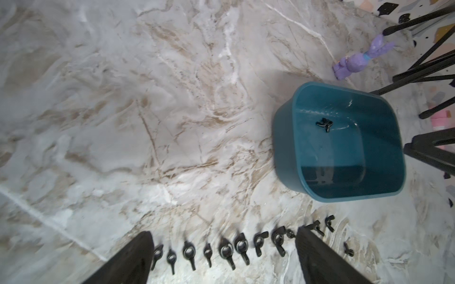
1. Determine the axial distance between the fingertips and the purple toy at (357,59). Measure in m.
0.284 meters in the pointing direction.
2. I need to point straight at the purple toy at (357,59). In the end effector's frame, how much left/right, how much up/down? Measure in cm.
It's 25.6 centimeters right and 9.3 centimeters up in the gripper's frame.
